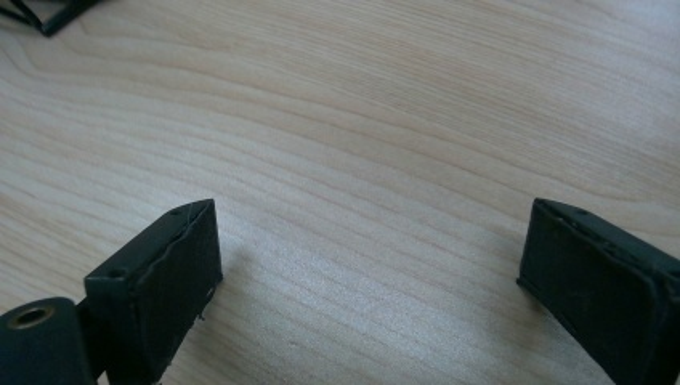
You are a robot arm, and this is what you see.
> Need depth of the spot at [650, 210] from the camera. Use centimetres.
10.7
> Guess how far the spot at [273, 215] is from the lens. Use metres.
0.111
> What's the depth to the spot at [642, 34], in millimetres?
141
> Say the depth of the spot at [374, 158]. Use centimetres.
11.9
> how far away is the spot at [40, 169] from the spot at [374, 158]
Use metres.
0.117
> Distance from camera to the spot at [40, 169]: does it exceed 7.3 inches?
no
